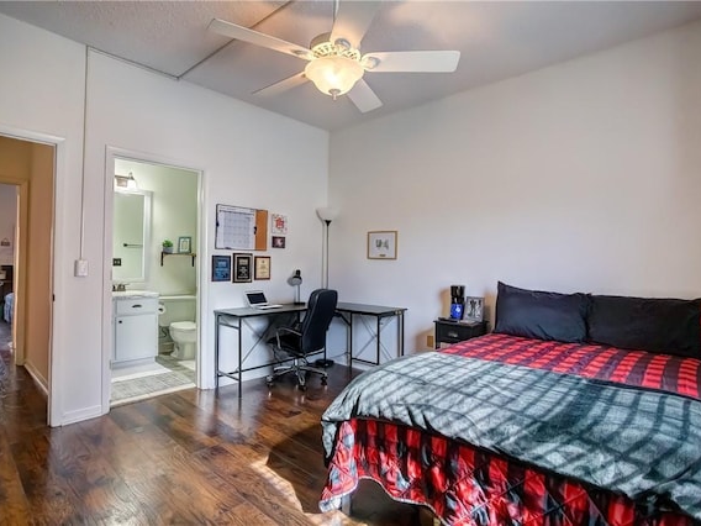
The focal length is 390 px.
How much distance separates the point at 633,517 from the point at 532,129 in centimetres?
304

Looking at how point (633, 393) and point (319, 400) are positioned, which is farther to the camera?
point (319, 400)

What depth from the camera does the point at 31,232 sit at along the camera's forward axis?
4.29 m

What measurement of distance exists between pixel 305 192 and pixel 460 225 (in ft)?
6.43

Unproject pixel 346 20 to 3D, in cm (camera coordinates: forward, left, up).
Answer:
(186, 2, 115)

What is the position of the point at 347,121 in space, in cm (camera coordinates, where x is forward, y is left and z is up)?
(465, 4, 168)

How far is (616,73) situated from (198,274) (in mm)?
3938

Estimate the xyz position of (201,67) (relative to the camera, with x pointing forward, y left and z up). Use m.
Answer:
(3.37, 1.28, 1.69)

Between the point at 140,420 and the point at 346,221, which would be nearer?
the point at 140,420

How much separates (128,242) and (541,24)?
4962mm

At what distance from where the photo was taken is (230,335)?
4.03 metres

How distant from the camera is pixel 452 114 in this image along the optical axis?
389cm

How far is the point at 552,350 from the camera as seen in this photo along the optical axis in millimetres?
2557

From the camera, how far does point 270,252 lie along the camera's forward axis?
14.5 feet

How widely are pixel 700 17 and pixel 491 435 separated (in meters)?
3.16

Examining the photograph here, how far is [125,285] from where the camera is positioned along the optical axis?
495 centimetres

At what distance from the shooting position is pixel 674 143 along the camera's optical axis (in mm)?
2731

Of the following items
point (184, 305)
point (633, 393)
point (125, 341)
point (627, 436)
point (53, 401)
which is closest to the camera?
point (627, 436)

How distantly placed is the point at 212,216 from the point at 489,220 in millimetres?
2662

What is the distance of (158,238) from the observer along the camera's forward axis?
5.27 meters

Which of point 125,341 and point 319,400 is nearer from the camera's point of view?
point 319,400

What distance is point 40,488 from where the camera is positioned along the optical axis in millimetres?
2095

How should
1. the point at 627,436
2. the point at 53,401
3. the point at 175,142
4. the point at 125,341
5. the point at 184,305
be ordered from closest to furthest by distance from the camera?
the point at 627,436 → the point at 53,401 → the point at 175,142 → the point at 125,341 → the point at 184,305
